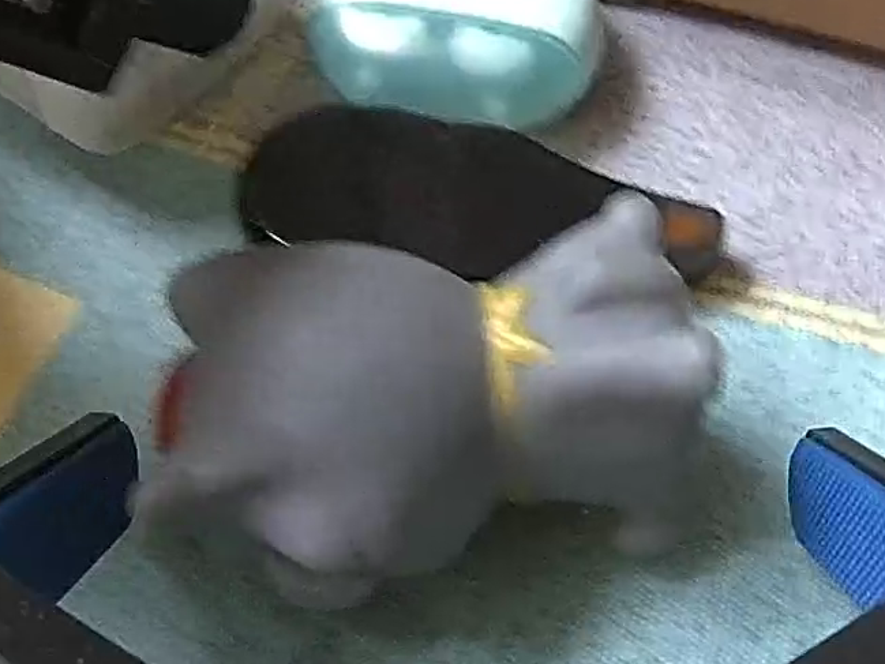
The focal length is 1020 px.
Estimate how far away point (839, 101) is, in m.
0.212
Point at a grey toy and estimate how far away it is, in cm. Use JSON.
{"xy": [352, 406], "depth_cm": 11.4}
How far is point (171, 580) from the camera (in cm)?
14.6
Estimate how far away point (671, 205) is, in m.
0.178
